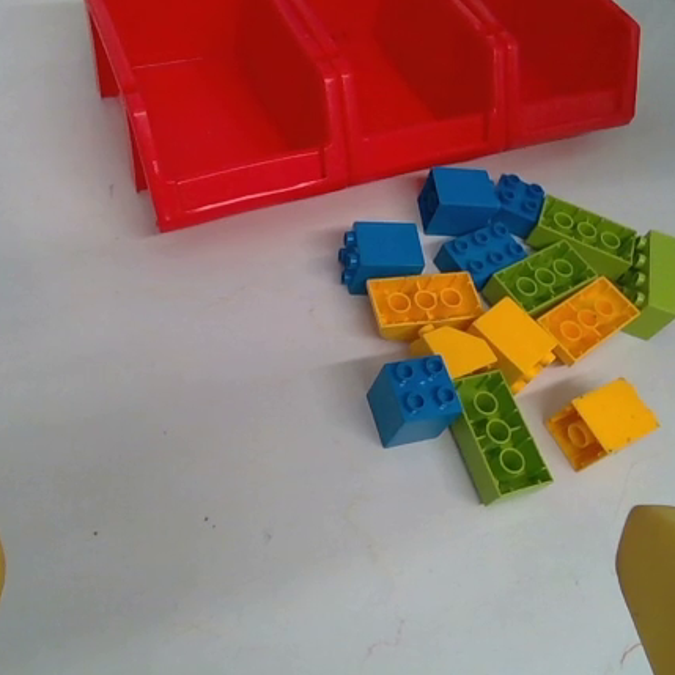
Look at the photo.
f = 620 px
Making a two-panel strip of the yellow lego at (x=606, y=420) and the small blue plastic brick at (x=414, y=402) arranged as they are in the photo, which panel goes on the right, the small blue plastic brick at (x=414, y=402) or the yellow lego at (x=606, y=420)? The yellow lego
Approaching the lime-green plastic brick at (x=497, y=449) to sweep it apart from the yellow lego at (x=606, y=420): come at it from the left or right, in camera terms? Right
If the gripper swept sideways toward the lime-green plastic brick at (x=497, y=449), which of its sides, left or right, would the gripper reach last, as seen from the camera? Right
